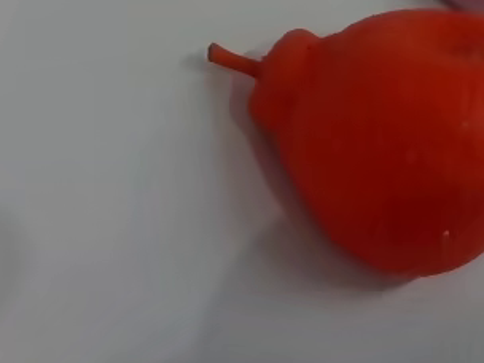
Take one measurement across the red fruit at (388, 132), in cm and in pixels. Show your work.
True size ≈ 7.8 cm
Edge pixels: (367, 18), (415, 274)
Size in pixels = √((415 − 367)² + (274 − 18)²) = 260 px
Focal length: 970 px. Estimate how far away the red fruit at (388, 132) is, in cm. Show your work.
Depth = focal length × true size / size in pixels = 970 × 7.8 / 260 = 29.1 cm
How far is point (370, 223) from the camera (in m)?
0.27
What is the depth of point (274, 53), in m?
0.30
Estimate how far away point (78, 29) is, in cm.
31.8
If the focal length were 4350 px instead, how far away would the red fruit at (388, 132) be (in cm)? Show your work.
Depth = focal length × true size / size in pixels = 4350 × 7.8 / 260 = 130.5 cm
